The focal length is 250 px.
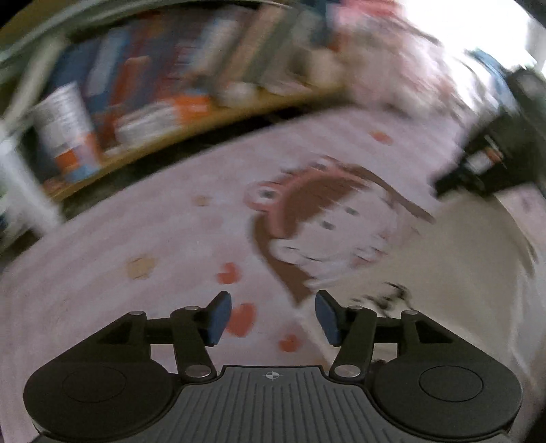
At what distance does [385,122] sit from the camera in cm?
39.9

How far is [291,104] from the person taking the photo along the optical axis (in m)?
0.416

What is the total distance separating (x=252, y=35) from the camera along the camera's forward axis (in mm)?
350

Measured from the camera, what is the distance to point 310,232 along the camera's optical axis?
26.1 centimetres

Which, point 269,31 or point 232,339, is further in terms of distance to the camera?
point 269,31

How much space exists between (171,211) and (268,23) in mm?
377

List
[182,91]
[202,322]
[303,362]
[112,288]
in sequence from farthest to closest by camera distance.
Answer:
[182,91]
[112,288]
[303,362]
[202,322]

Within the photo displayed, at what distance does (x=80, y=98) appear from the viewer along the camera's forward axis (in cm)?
26.6

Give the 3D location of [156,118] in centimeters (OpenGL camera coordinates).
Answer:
(-17.9, 17.7, -32.8)

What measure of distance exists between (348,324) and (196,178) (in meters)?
0.281

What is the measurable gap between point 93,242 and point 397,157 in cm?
43.9

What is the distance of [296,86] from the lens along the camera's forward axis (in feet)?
1.342

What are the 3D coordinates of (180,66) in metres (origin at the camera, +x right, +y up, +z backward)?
(-0.154, 0.277, -0.332)

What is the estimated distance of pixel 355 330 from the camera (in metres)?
0.082

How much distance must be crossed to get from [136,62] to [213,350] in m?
0.410

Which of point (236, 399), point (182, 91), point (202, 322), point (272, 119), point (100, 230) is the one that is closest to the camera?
point (236, 399)

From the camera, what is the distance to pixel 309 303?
215 millimetres

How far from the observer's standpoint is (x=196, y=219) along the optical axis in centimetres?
27.8

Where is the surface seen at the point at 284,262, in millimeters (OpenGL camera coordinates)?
(10, -27, -241)

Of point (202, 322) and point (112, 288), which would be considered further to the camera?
point (112, 288)

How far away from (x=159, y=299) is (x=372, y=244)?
21.8 centimetres

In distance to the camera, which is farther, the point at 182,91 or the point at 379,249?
the point at 182,91

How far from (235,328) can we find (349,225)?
157 millimetres
